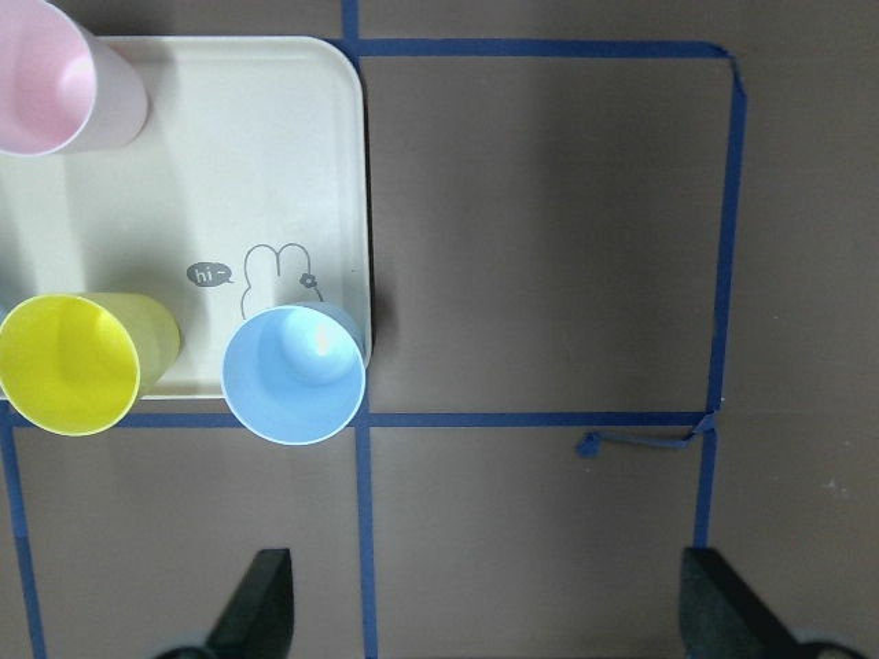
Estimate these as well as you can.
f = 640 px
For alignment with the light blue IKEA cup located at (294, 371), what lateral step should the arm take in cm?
10.5 left
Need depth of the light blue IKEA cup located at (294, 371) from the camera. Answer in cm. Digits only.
39.5
